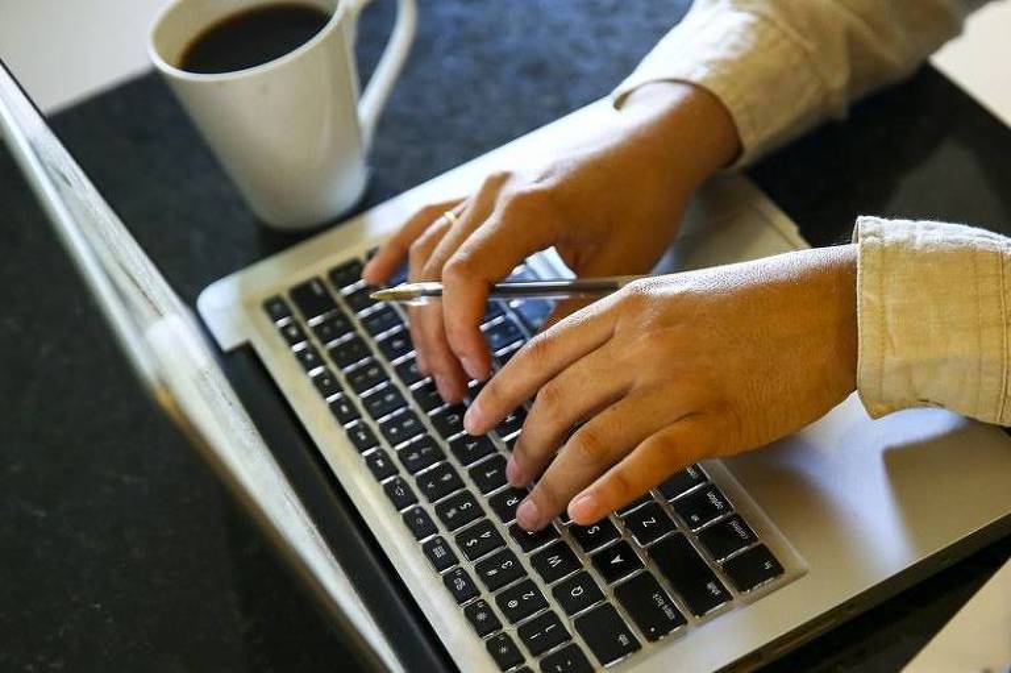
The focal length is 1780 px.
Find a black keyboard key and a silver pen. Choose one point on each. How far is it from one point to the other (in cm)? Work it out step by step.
Black keyboard key: pixel (689, 574), depth ≈ 70.9 cm
Silver pen: pixel (511, 289), depth ≈ 78.7 cm
Difference across the image ≈ 13.6 cm
Depth difference = 78.7 − 70.9 = 7.8 cm
Distance = √(difference across the image² + depth difference²) = √(13.6² + 7.8²) = 15.7 cm
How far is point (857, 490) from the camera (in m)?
0.727
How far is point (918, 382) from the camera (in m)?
0.713
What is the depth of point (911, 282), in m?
0.711
